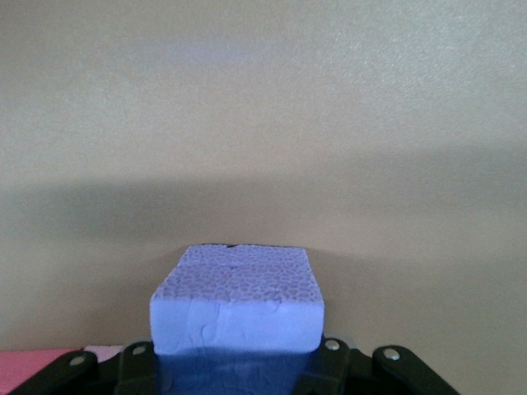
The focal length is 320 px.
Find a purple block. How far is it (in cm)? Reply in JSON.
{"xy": [239, 298], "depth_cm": 10.1}
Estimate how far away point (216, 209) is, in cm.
15.7
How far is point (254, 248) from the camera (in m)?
0.153
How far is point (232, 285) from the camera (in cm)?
11.0
